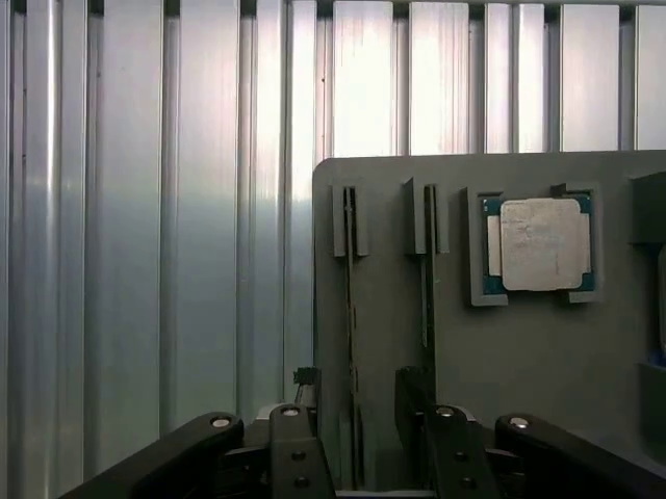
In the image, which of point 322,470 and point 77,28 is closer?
point 322,470

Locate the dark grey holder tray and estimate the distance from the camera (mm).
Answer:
[541,364], 203 mm

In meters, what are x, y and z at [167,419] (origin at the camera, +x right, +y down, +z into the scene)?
(-0.085, 0.085, 0.209)

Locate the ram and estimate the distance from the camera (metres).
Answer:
(350,313), 0.199 metres

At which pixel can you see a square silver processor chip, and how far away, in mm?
[539,245], 191 mm

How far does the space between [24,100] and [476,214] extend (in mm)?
240

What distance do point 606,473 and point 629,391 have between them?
0.528 ft

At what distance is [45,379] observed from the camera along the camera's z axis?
8.25 inches

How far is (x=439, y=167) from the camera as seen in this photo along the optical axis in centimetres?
20.6

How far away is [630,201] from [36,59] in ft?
1.03

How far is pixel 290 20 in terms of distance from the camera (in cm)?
21.4

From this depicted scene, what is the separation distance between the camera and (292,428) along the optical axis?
97 millimetres

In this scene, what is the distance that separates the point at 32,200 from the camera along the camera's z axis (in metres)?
0.21

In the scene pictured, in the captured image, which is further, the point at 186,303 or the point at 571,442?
the point at 186,303

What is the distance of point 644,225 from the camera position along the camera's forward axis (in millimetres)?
197

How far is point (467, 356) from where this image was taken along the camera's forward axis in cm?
20.3

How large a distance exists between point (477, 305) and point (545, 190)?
69 mm

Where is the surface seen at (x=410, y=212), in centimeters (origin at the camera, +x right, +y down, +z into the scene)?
(3.7, -2.0, 19.3)

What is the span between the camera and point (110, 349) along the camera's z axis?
0.689 feet

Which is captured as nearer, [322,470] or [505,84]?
[322,470]
